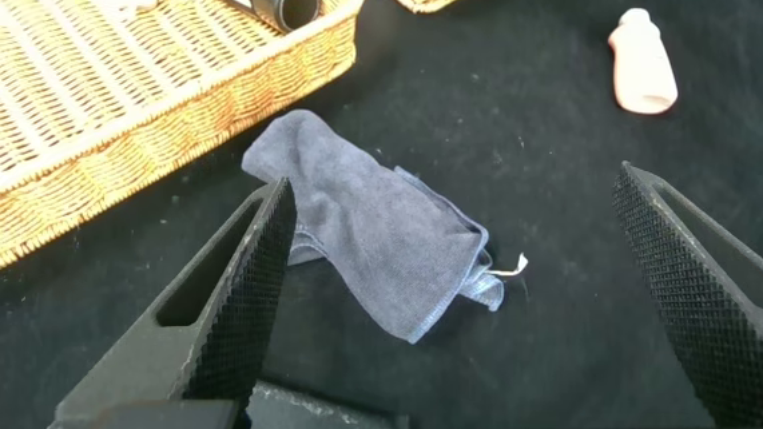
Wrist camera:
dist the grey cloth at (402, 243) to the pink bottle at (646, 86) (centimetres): 28.0
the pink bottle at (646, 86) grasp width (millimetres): 51
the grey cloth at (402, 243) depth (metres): 0.264
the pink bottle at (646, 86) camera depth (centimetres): 38.8
